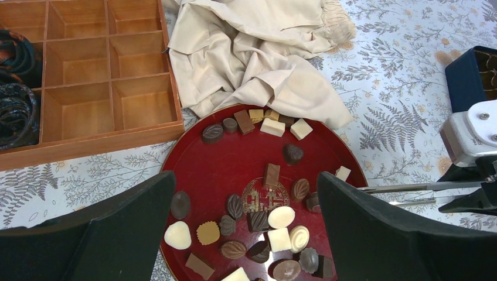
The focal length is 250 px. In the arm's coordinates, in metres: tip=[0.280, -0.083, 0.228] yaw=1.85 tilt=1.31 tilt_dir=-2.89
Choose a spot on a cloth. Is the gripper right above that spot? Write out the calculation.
Cloth: pixel (21, 61)
Where the gripper would land: (228, 221)
Offset right in the picture ≈ -0.282 m
Offset up in the picture ≈ 0.187 m
Picture right, in the arm's axes = (cos(yaw), sin(yaw)) = (cos(1.85), sin(1.85)) = (-0.276, 0.961)
Picture up, in the arm's axes = (-sin(yaw), cos(yaw)) = (-0.961, -0.276)
Move = offset right * picture right + offset up * picture up = -0.282 * (-0.276, 0.961) + 0.187 * (-0.961, -0.276) = (-0.102, -0.323) m
Goal = tip + move = (0.280, -0.083) + (-0.102, -0.323) = (0.178, -0.406) m
Length of the move = sqrt((-0.102)^2 + (-0.323)^2) = 0.339 m
Lined up (within 0.02 m)? 0.339 >= 0.02, so no
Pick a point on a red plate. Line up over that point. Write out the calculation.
Red plate: pixel (218, 169)
Where the gripper would land: (228, 221)
Offset right in the picture ≈ -0.017 m
Offset up in the picture ≈ 0.074 m
Picture right, in the arm's axes = (cos(yaw), sin(yaw)) = (cos(1.85), sin(1.85)) = (-0.276, 0.961)
Picture up, in the arm's axes = (-sin(yaw), cos(yaw)) = (-0.961, -0.276)
Move = offset right * picture right + offset up * picture up = -0.017 * (-0.276, 0.961) + 0.074 * (-0.961, -0.276) = (-0.066, -0.037) m
Goal = tip + move = (0.280, -0.083) + (-0.066, -0.037) = (0.214, -0.120) m
Length of the move = sqrt((-0.066)^2 + (-0.037)^2) = 0.076 m
Lined up to begin with (within 0.02 m)? 0.076 >= 0.02, so no
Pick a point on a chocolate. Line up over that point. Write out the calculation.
Chocolate: pixel (180, 204)
Where the gripper would land: (228, 221)
Offset right in the picture ≈ -0.063 m
Offset up in the picture ≈ 0.018 m
Picture right, in the arm's axes = (cos(yaw), sin(yaw)) = (cos(1.85), sin(1.85)) = (-0.276, 0.961)
Picture up, in the arm's axes = (-sin(yaw), cos(yaw)) = (-0.961, -0.276)
Move = offset right * picture right + offset up * picture up = -0.063 * (-0.276, 0.961) + 0.018 * (-0.961, -0.276) = (0.000, -0.066) m
Goal = tip + move = (0.280, -0.083) + (0.000, -0.066) = (0.280, -0.149) m
Length of the move = sqrt(0.000^2 + (-0.066)^2) = 0.066 m
Lined up to begin with (within 0.02 m)? 0.066 >= 0.02, so no
